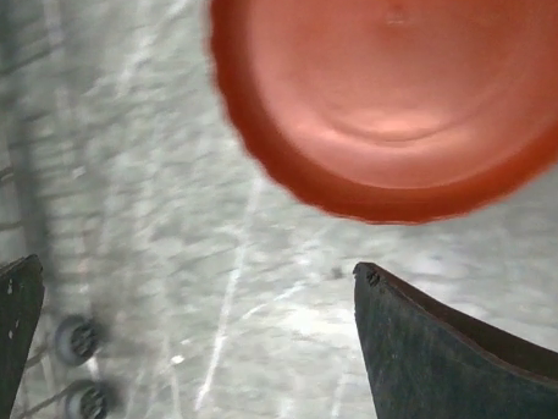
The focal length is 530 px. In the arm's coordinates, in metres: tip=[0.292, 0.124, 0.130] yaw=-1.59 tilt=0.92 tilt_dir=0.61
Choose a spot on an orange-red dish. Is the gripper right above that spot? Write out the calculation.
Orange-red dish: at (431, 48)
Where the gripper would land: (349, 214)
Gap right in the image ≈ 0.026 m
Gap up in the image ≈ 0.070 m
Image right, in the arm's axes = (cos(yaw), sin(yaw)) = (cos(-1.59), sin(-1.59)) = (-0.019, -1.000)
Image up, in the arm's axes = (-sin(yaw), cos(yaw)) = (1.000, -0.019)
Move = gap right × image right + gap up × image up = 0.026 × (-0.019, -1.000) + 0.070 × (1.000, -0.019) = (0.070, -0.027) m
Goal = tip + move = (0.292, 0.124) + (0.070, -0.027) = (0.362, 0.097) m
Distance to move = √(0.070² + (-0.027)²) = 0.075 m
Lined up (within 0.02 m)? 0.075 ≥ 0.02, so no
